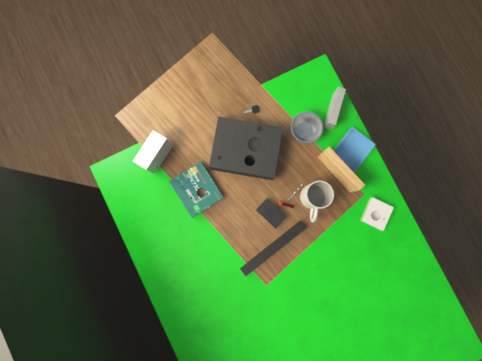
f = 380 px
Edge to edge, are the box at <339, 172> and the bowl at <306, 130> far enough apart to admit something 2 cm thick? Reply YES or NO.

YES

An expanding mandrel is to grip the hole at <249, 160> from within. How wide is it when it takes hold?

approx. 3 cm

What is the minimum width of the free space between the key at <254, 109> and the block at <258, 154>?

approx. 4 cm

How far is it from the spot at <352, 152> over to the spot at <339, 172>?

approx. 10 cm

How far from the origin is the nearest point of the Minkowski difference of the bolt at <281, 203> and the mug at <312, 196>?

approx. 2 cm

